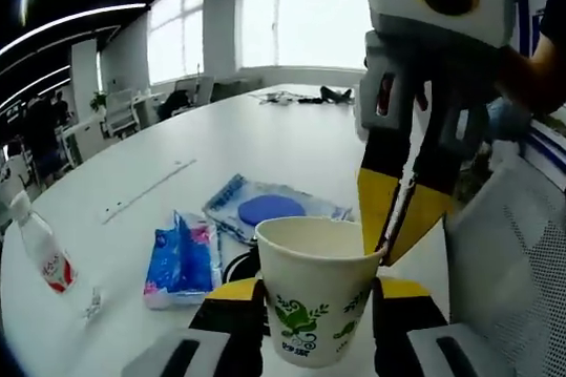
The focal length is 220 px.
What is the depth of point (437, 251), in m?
0.273
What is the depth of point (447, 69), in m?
0.093
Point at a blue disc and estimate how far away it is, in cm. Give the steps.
Location: (266, 207)
Edges: (238, 214), (298, 202)
Size in pixels = √((298 − 238)² + (214 − 202)²) = 61 px
True size ≈ 9.4 cm
Distance = focal length × true size ÷ size in pixels = 220 × 9.4 ÷ 61 = 33.9 cm
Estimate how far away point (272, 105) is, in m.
1.051
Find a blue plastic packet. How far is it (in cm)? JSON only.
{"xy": [185, 267], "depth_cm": 21.6}
